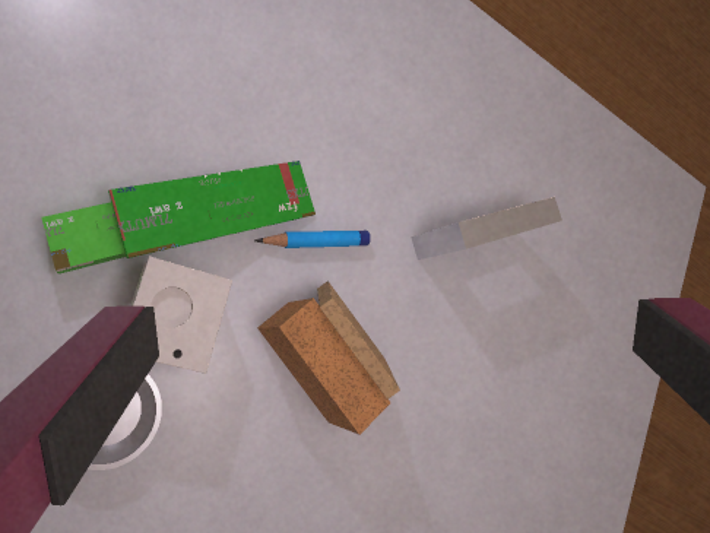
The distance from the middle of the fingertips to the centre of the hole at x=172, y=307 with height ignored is 1.9 centimeters.
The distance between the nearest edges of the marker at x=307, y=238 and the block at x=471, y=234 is 5.5 centimeters.
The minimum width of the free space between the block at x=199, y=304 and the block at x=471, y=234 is 21.2 centimeters.
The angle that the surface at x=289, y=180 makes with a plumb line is 76°.
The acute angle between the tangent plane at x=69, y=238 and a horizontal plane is 0°.
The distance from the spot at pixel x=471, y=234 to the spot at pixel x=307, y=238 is 15.3 centimeters.
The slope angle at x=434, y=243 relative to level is 90°.
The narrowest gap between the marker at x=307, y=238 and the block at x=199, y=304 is 5.3 centimeters.
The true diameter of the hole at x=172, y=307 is 3.1 centimeters.
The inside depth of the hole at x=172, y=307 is 0.6 centimeters.
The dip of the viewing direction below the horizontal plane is 65°.
